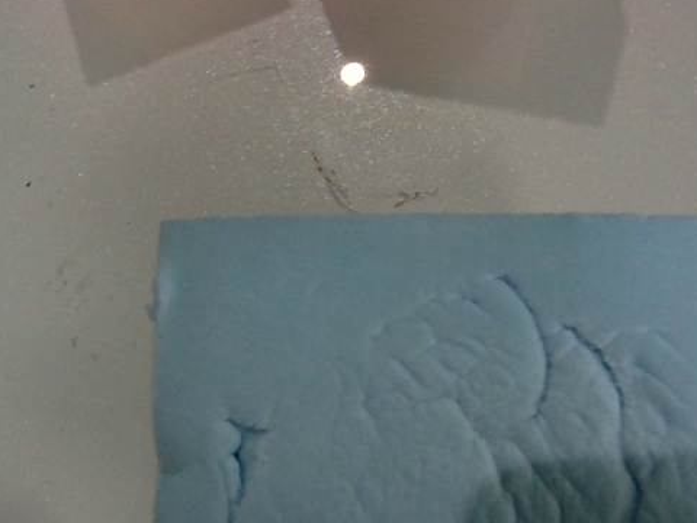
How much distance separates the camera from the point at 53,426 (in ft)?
0.495

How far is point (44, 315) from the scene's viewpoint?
156 mm

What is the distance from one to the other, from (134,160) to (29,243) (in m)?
0.038

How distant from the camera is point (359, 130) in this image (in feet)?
0.475

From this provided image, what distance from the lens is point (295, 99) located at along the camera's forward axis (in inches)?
5.86

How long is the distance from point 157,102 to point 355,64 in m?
0.054

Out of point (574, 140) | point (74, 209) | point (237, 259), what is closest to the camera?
point (237, 259)

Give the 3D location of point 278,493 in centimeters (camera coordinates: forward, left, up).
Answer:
(5.7, 0.7, -2.3)

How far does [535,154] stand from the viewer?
0.448ft

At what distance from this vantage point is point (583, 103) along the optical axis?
0.136 m

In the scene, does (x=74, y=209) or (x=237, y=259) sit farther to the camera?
(x=74, y=209)

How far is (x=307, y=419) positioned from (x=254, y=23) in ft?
0.410

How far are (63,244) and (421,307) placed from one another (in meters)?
0.130

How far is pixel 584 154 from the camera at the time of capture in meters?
0.135

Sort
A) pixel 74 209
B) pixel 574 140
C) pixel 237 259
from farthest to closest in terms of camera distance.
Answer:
pixel 74 209, pixel 574 140, pixel 237 259

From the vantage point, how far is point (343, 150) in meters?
0.145

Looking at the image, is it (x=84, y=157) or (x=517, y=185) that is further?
(x=84, y=157)

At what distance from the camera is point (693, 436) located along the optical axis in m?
0.056

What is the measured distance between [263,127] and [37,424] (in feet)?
0.327

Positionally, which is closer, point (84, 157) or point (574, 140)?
point (574, 140)

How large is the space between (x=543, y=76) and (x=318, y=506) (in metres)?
0.117

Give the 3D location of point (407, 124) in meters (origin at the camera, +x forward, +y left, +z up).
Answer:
(0.143, -0.014, 0.033)

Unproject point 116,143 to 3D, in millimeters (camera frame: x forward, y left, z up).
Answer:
(157, 62, 32)
